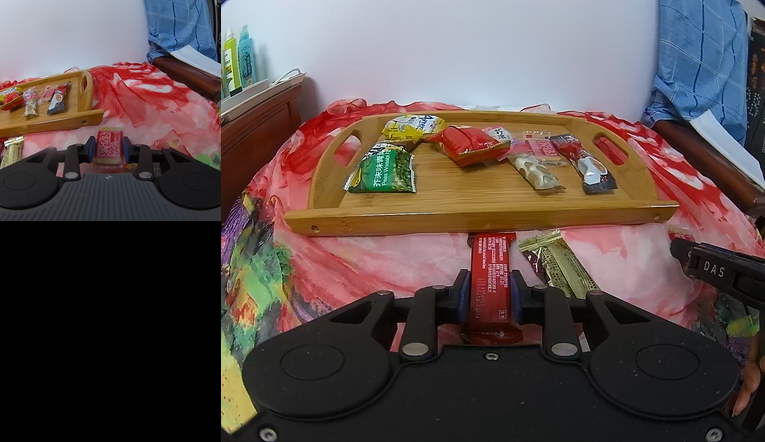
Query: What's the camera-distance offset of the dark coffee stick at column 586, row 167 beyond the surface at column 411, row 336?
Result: 19.1 cm
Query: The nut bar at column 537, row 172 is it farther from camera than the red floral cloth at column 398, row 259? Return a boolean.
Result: true
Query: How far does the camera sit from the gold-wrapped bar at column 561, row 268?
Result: 17.2 cm
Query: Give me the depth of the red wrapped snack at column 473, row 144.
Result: 24.4 cm
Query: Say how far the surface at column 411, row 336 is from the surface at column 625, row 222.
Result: 21.9 cm
